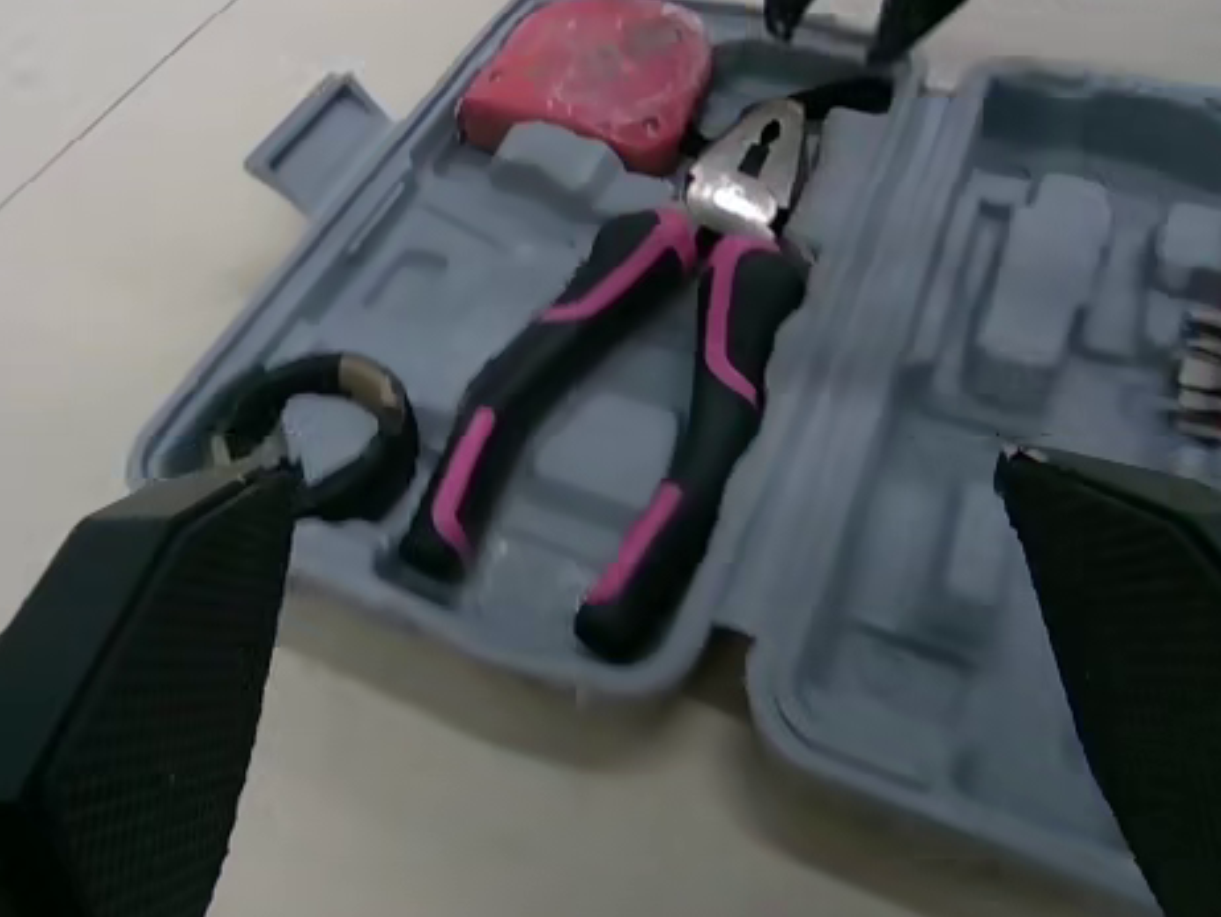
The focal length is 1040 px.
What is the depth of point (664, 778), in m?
0.178
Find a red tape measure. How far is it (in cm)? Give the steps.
Pixel: (585, 64)
Edge pixels: (489, 60), (703, 92)
Span in the image = √((703 − 489)² + (92 − 60)²) = 216 px
True span ≈ 5.9 cm
Depth = focal length × true span / span in the image = 1040 × 5.9 / 216 = 28.4 cm
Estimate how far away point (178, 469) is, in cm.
20.8
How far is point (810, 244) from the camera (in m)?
0.235
